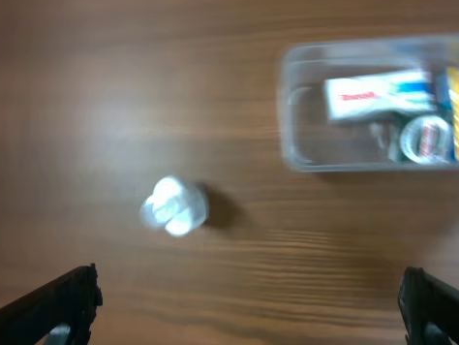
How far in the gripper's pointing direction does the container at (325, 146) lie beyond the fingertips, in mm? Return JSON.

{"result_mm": 313}

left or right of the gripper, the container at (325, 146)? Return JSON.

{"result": "right"}

